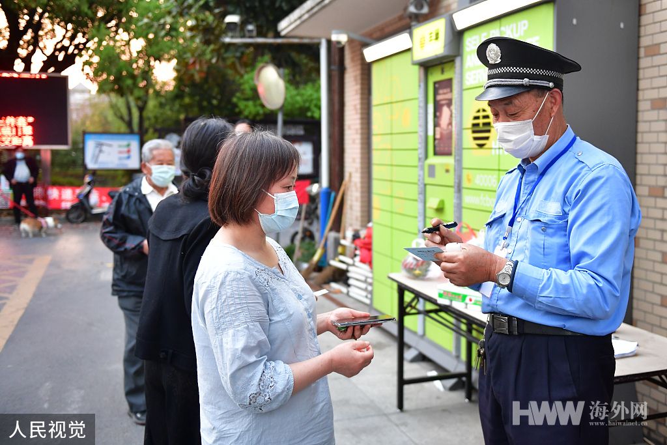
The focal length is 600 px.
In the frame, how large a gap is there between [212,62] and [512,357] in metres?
10.4

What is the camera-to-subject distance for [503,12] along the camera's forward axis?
4.17m

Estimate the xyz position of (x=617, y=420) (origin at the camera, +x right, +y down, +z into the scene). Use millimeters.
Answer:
(1566, 1090, 3330)

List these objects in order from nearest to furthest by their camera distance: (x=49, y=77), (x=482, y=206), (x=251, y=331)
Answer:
(x=251, y=331) → (x=49, y=77) → (x=482, y=206)

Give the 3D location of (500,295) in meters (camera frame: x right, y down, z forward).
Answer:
(0.63, 0.27, 2.27)

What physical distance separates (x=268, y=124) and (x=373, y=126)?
6.78 m

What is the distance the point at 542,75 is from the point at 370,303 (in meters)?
5.02

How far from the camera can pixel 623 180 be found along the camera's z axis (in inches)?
81.2

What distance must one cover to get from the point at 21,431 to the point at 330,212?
233 inches

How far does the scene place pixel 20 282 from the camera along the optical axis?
11.1 feet

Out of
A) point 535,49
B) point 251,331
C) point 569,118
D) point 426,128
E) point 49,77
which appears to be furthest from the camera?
point 426,128

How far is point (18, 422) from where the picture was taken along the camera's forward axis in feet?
12.7

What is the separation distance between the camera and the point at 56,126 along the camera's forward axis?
2.73 metres

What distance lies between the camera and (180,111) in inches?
602

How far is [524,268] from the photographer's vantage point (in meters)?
2.02

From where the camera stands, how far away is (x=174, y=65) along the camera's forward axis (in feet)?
20.6

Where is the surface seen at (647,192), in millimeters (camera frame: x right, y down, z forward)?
(1976, -189, 3811)

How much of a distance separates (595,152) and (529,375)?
837mm

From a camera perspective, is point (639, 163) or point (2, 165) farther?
point (639, 163)

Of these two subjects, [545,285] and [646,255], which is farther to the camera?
[646,255]

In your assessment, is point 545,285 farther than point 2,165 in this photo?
No

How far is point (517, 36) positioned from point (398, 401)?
2767 millimetres

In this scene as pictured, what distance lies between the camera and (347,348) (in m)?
1.88
